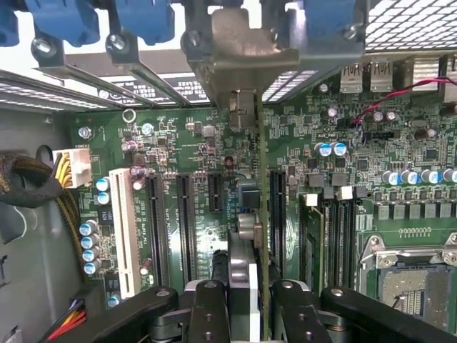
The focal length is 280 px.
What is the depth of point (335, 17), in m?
0.065
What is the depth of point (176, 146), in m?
0.186
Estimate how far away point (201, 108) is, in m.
0.183
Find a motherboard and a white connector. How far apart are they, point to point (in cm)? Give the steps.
Motherboard: pixel (362, 194), depth ~ 17.1 cm
White connector: pixel (80, 156), depth ~ 17.3 cm
Offset across the image ~ 17.5 cm
Depth offset = 17.3 - 17.1 = 0.2 cm
Distance = sqrt(offset across the image**2 + depth offset**2) = sqrt(17.5**2 + 0.2**2) = 17.5 cm
